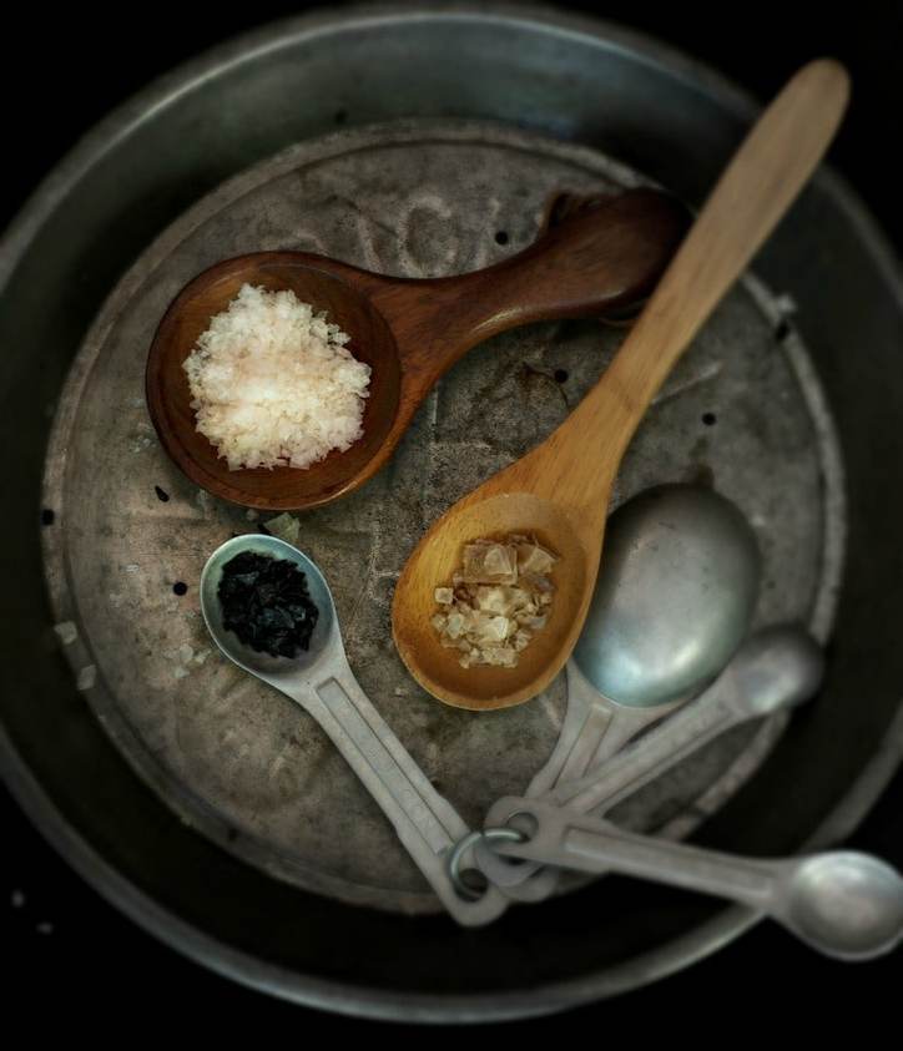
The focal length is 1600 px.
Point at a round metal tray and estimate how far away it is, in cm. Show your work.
Pixel: (374, 527)
Opposite edges: (100, 715), (755, 284)
Apparent size = √((755 − 100)² + (715 − 284)²) = 784 px
Real size ≈ 18.5 cm
Distance = focal length × real size ÷ apparent size = 1600 × 18.5 ÷ 784 = 37.8 cm
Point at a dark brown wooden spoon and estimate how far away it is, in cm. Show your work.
Pixel: (408, 332)
Opposite edges: (157, 429), (685, 223)
Apparent size = √((685 − 157)² + (429 − 223)²) = 567 px
Real size ≈ 12.6 cm
Distance = focal length × real size ÷ apparent size = 1600 × 12.6 ÷ 567 = 35.6 cm
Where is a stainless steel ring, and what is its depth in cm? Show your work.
Pixel: (470, 843)
Opposite edges: (452, 883), (502, 828)
Apparent size = √((502 − 452)² + (883 − 828)²) = 74 px
Real size ≈ 1.7 cm
Distance = focal length × real size ÷ apparent size = 1600 × 1.7 ÷ 74 = 36.8 cm
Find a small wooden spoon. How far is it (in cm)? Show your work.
Pixel: (611, 409)
Opposite edges: (432, 693), (836, 65)
Apparent size = √((836 − 432)² + (693 − 65)²) = 747 px
Real size ≈ 16.4 cm
Distance = focal length × real size ÷ apparent size = 1600 × 16.4 ÷ 747 = 35.1 cm
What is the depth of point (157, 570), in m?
0.37
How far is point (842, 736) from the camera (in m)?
0.37
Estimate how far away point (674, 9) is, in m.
0.41
